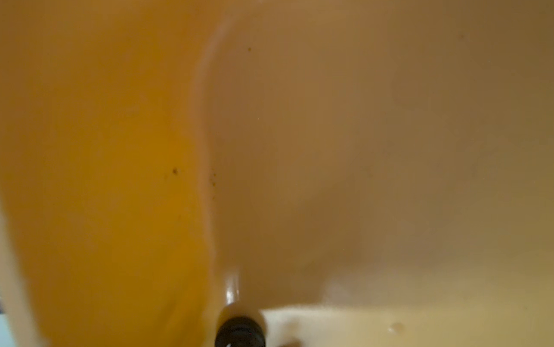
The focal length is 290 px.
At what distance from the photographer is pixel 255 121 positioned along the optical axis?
3.64 inches

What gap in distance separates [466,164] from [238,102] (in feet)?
0.23

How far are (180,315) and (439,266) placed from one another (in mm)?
86

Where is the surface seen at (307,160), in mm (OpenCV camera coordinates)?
(9, -3, 95)

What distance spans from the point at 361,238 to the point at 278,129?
44 mm

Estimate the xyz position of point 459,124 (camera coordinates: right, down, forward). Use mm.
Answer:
(52, -12, 93)

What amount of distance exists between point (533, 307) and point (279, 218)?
0.09 metres

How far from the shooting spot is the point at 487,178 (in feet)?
0.31

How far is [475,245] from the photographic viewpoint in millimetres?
100

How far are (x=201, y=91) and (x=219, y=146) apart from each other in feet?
0.05

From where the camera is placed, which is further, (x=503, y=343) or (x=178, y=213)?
(x=503, y=343)

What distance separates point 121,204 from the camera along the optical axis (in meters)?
0.06

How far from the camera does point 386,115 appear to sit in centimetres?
9.2

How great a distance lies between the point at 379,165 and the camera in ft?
0.31

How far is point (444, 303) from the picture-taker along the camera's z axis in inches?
4.09

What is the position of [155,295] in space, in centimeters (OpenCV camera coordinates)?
(-3.1, 2.9, 6.9)

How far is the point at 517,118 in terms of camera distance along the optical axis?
92mm

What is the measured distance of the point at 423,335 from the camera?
0.11m

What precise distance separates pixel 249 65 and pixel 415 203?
0.07 m
